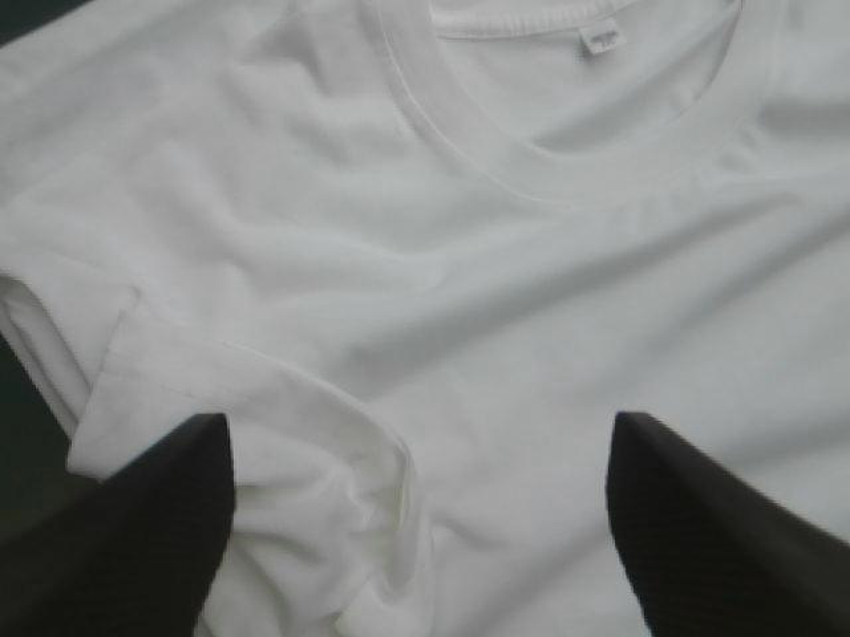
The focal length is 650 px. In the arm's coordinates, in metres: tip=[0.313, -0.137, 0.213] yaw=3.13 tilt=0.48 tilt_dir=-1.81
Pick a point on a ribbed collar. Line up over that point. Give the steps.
Ribbed collar: pixel (531, 179)
Where the gripper would land: (385, 406)
Gap right in the picture ≈ 0.061 m
Gap up in the picture ≈ 0.089 m
Picture right, in the arm's axes = (cos(yaw), sin(yaw)) = (cos(3.13), sin(3.13)) = (-1.000, 0.012)
Picture up, in the arm's axes = (-sin(yaw), cos(yaw)) = (-0.012, -1.000)
Move = gap right × picture right + gap up × picture up = 0.061 × (-1.000, 0.012) + 0.089 × (-0.012, -1.000) = (-0.062, -0.088) m
Goal = tip + move = (0.313, -0.137) + (-0.062, -0.088) = (0.251, -0.225) m
Length of the move = √((-0.062)² + (-0.088)²) = 0.108 m
Lined up to begin with (within 0.02 m)? 0.108 ≥ 0.02, so no
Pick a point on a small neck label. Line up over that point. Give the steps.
Small neck label: pixel (600, 35)
Where the gripper would land: (385, 406)
Gap right in the picture ≈ 0.092 m
Gap up in the picture ≈ 0.149 m
Picture right, in the arm's axes = (cos(yaw), sin(yaw)) = (cos(3.13), sin(3.13)) = (-1.000, 0.012)
Picture up, in the arm's axes = (-sin(yaw), cos(yaw)) = (-0.012, -1.000)
Move = gap right × picture right + gap up × picture up = 0.092 × (-1.000, 0.012) + 0.149 × (-0.012, -1.000) = (-0.094, -0.148) m
Goal = tip + move = (0.313, -0.137) + (-0.094, -0.148) = (0.219, -0.285) m
Length of the move = √((-0.094)² + (-0.148)²) = 0.175 m
Lined up to begin with (within 0.02 m)? 0.175 ≥ 0.02, so no
